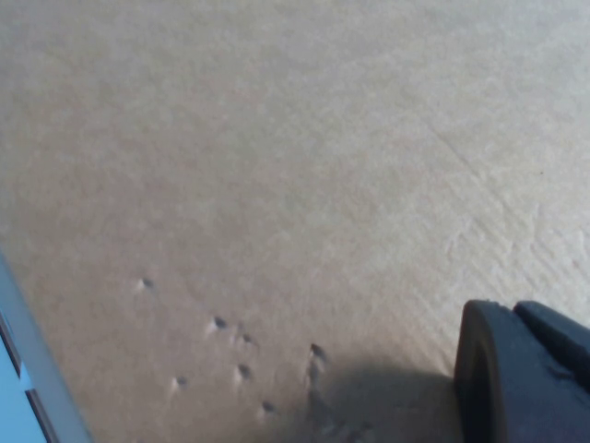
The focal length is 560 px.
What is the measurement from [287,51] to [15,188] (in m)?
0.088

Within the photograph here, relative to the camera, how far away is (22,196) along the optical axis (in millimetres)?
135

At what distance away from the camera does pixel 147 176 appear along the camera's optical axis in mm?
144

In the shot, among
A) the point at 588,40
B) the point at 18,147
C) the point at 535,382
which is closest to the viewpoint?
the point at 535,382

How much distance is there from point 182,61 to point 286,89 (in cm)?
3.1

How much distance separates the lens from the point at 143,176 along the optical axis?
0.143 metres

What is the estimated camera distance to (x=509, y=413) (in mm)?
77

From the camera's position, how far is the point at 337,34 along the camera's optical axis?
0.181 meters

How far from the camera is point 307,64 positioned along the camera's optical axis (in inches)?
6.76

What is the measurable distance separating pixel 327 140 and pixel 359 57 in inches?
1.47

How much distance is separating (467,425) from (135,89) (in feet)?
0.386

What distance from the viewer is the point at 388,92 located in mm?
171

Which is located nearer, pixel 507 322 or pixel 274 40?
pixel 507 322

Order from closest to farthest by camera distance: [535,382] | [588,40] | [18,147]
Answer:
1. [535,382]
2. [18,147]
3. [588,40]

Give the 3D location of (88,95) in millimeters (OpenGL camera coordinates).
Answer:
(-54, 36, -151)

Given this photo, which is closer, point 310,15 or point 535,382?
point 535,382

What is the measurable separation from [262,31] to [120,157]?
64 mm

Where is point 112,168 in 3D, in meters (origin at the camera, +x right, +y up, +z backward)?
(-0.045, 0.015, -0.143)

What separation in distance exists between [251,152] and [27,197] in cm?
5.6

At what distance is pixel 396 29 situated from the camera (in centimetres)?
18.8

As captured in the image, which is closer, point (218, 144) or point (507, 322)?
point (507, 322)

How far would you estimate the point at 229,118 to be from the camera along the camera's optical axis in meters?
0.155

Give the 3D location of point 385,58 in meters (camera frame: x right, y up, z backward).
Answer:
(0.031, 0.054, -0.179)
